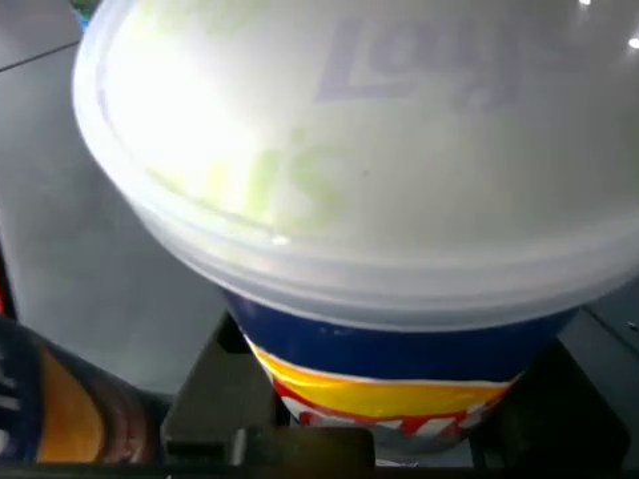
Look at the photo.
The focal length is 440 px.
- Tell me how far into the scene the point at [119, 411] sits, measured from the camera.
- 18.4 centimetres.
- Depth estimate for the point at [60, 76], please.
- 42.9 centimetres.
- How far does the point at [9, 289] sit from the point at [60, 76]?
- 24.3 centimetres.
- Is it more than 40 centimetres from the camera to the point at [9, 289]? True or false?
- False.
